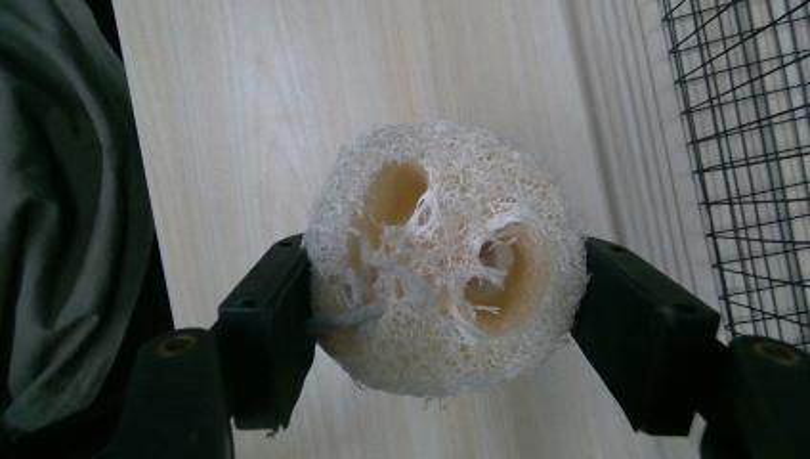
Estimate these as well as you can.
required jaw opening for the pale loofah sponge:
5.0 centimeters
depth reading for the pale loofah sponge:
7.3 centimeters
